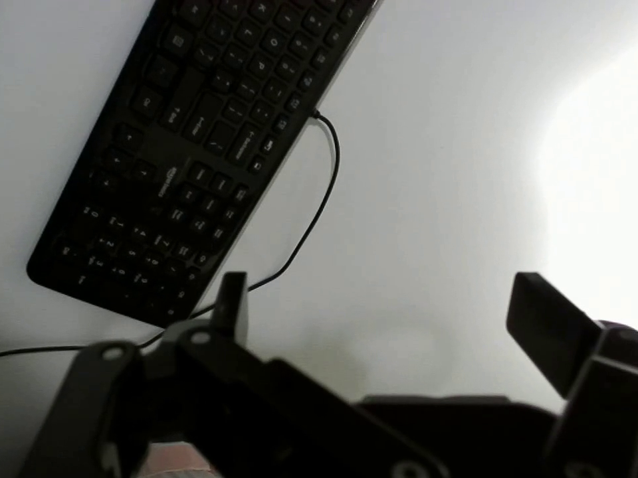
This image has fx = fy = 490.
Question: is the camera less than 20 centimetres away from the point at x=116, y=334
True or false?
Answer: False.

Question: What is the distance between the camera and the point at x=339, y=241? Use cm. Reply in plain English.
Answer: The depth is 48.0 centimetres.

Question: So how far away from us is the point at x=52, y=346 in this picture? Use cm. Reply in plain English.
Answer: It's about 41.1 centimetres away.

